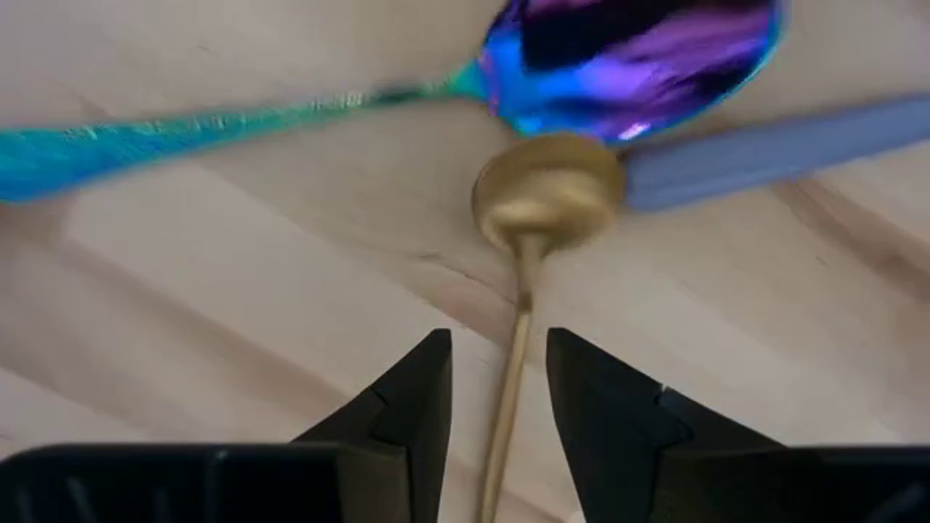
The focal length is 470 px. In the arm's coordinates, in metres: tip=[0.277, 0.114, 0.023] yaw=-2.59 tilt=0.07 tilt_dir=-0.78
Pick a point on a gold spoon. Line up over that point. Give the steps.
Gold spoon: at (531, 249)
Spot straight below the gripper: (498, 293)
Error right in the picture ≈ 0.009 m
Error up in the picture ≈ 0.016 m
Picture right, in the arm's axes = (cos(yaw), sin(yaw)) = (cos(-2.59), sin(-2.59)) = (-0.852, -0.524)
Picture up, in the arm's axes = (-sin(yaw), cos(yaw)) = (0.524, -0.852)
Move = error right × picture right + error up × picture up = 0.009 × (-0.852, -0.524) + 0.016 × (0.524, -0.852) = (0.001, -0.018) m
Target = tip + move = (0.277, 0.114) + (0.001, -0.018) = (0.278, 0.096) m
Distance to move = √(0.001² + (-0.018)²) = 0.018 m
Lined up before the move (within 0.02 m)? 0.018 < 0.02, so yes
